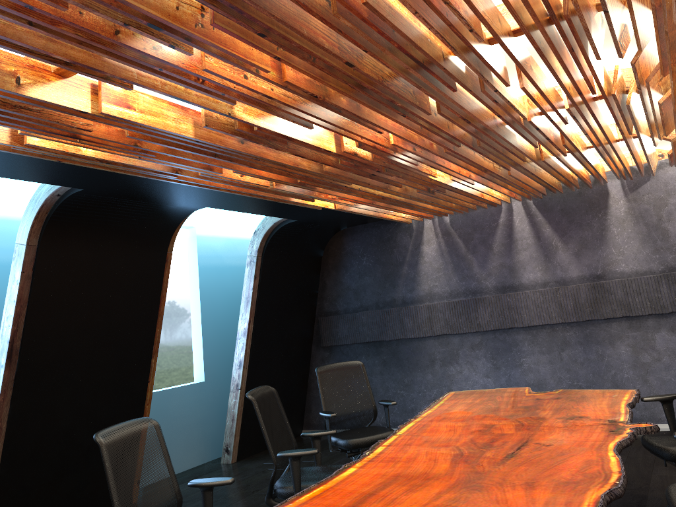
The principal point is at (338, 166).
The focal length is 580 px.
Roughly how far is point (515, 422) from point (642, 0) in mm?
2968

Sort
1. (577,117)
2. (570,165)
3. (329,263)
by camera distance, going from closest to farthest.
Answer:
(577,117) < (570,165) < (329,263)

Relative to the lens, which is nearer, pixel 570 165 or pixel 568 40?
pixel 568 40

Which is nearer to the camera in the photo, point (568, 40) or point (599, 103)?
point (568, 40)

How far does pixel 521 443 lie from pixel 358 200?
11.0 ft

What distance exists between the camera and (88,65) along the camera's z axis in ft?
8.69

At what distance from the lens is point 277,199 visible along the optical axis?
5.90m

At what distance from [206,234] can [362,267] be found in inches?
96.8

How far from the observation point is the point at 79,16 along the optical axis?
2326 mm

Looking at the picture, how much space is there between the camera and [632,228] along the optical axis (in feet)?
23.5

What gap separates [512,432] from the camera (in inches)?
150

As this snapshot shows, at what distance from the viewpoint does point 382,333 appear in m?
8.62

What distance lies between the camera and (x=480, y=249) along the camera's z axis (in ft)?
26.5

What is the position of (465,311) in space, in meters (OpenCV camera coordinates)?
(1.77, 2.01, 8.05)

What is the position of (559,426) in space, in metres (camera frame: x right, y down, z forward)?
(1.46, 1.71, 3.82)

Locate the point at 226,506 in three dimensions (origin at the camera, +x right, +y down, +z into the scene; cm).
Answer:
(-111, 340, 579)

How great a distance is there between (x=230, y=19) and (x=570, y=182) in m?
5.60

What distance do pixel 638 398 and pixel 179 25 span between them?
175 inches

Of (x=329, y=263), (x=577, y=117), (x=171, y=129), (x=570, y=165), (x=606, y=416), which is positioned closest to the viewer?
(x=171, y=129)

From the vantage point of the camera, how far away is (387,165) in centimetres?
512

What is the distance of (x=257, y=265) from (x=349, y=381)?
245 centimetres

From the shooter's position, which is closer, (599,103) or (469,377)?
(599,103)

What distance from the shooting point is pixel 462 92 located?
389 centimetres
